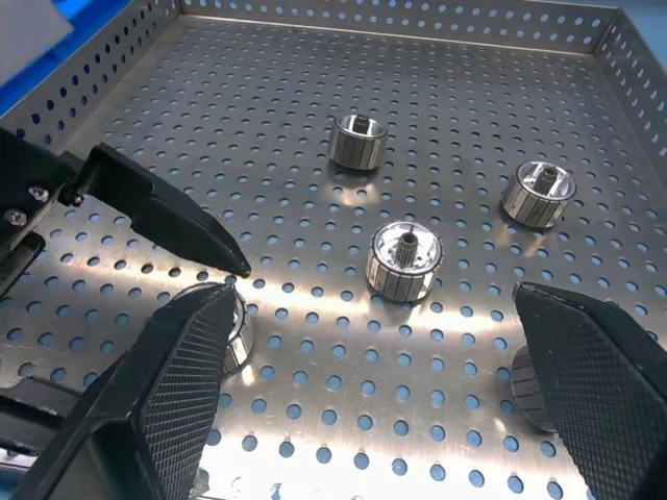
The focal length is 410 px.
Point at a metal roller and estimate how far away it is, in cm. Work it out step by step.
Location: (406, 254)
Edge pixels: (398, 301), (411, 222)
Apparent size = √((411 − 398)² + (301 − 222)²) = 80 px
Real size ≈ 4.2 cm
Depth = focal length × real size / apparent size = 410 × 4.2 / 80 = 21.5 cm
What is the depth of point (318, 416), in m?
0.18
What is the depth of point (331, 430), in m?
0.18
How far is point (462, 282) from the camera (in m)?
0.23
